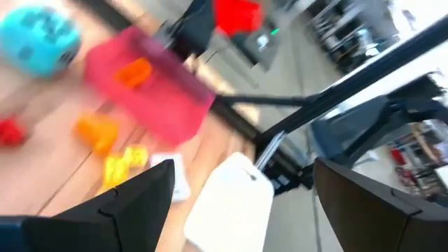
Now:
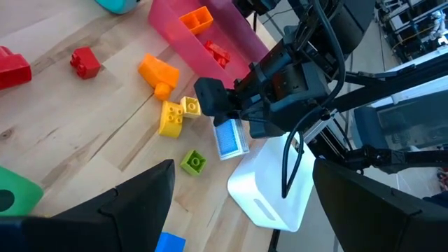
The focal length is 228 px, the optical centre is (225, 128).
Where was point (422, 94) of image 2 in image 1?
[364, 100]
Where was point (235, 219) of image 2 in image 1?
out of view
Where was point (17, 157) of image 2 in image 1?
out of view
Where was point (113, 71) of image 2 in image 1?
[45, 134]
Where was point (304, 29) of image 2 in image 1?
moved
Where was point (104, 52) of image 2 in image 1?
[34, 117]
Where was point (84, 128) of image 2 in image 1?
[11, 203]
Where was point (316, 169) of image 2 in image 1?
on the gripper
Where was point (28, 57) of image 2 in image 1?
out of view
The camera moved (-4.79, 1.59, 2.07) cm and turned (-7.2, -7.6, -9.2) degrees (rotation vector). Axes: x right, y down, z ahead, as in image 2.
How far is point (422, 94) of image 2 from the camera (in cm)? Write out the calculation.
Same point in image 1: (364, 100)
Lens distortion: small
With the camera's turn undone = (364, 100) rotated by (7.2, 7.6, 9.2) degrees = (418, 94)
Disparity in x = 418 - 422 = -4 px, too small to triangulate
Depth by eye ≈ 214.9 cm
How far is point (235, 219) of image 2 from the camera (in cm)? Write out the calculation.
Same point in image 1: out of view, so can't triangulate
Depth by eye ≈ 42.2 cm
